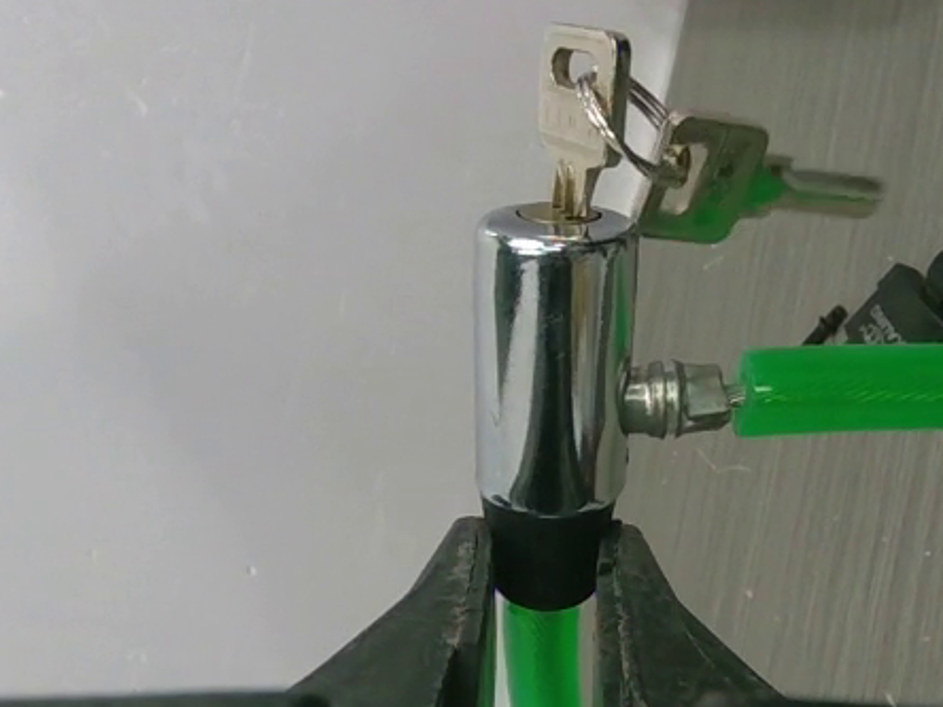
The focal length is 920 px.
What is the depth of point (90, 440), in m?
0.58
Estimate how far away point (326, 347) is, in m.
0.66
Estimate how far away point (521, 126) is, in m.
0.73
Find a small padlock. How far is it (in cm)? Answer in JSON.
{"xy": [897, 315], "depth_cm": 48.3}
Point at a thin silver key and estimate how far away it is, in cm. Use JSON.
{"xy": [740, 181], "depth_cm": 12.4}
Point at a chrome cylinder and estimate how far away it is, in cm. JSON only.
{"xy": [553, 266], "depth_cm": 11.4}
